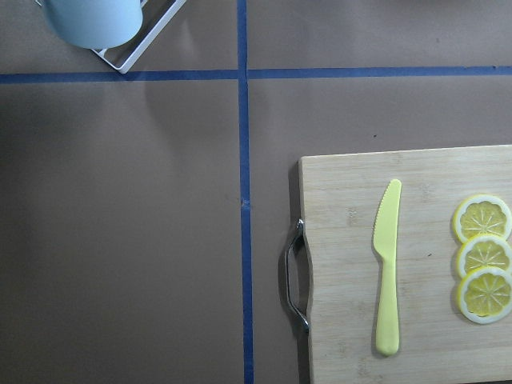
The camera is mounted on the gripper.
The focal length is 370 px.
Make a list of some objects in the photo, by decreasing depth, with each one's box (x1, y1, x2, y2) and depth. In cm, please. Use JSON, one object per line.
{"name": "white metal rack", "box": [91, 0, 187, 74], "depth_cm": 37.6}
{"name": "lemon slice", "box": [452, 194, 512, 243], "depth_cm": 37.2}
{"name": "wooden cutting board", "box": [300, 146, 512, 384], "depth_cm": 37.2}
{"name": "yellow plastic knife", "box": [373, 179, 402, 356], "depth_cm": 37.0}
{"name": "lemon slice", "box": [457, 266, 512, 324], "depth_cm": 37.0}
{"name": "lemon slice", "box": [456, 234, 512, 278], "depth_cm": 36.9}
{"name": "light blue cup", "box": [41, 0, 142, 49], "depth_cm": 26.7}

